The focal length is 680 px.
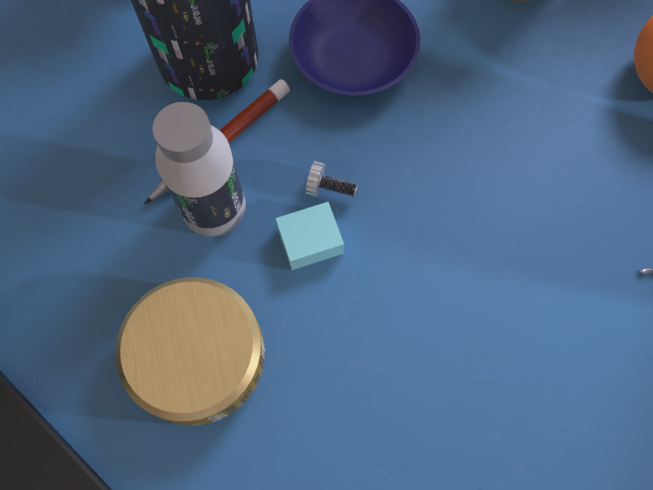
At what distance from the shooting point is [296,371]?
0.423 m

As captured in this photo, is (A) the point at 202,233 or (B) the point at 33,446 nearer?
(B) the point at 33,446

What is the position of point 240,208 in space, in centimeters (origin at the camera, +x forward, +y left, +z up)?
(44.5, 5.6, 2.4)

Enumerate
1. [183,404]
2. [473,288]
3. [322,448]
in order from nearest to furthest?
[183,404], [322,448], [473,288]

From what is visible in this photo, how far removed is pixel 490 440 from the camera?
40.9 cm

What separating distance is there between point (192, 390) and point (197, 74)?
20.8cm

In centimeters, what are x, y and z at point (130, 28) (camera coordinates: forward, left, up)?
(51.1, 14.8, 16.3)

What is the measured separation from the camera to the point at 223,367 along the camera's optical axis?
39.0 cm

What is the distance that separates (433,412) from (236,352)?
0.126 m

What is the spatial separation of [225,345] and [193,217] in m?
0.085

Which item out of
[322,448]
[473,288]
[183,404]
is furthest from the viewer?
[473,288]

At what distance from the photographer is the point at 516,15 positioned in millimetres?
514

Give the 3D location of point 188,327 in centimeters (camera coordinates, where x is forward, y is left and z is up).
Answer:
(39.8, 8.0, -4.8)

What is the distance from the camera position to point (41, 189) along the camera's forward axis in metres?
0.467

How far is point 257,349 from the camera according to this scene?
1.298 ft

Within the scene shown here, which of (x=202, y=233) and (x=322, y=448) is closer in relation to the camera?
(x=322, y=448)

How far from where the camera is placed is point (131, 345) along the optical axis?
39.4 centimetres

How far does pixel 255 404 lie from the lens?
16.41 inches

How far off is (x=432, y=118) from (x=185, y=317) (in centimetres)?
22.3

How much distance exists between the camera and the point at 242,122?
47.2 cm

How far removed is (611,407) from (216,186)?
10.75 inches

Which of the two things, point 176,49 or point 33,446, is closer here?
point 33,446

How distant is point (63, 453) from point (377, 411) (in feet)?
0.612
